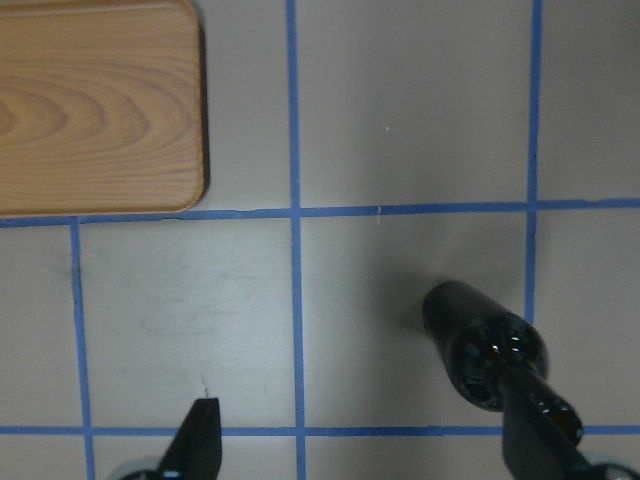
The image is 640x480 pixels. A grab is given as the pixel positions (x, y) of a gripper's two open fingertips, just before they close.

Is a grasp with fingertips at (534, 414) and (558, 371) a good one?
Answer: Yes

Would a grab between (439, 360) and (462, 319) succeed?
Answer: No

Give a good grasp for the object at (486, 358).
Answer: [[502, 416], [549, 350]]

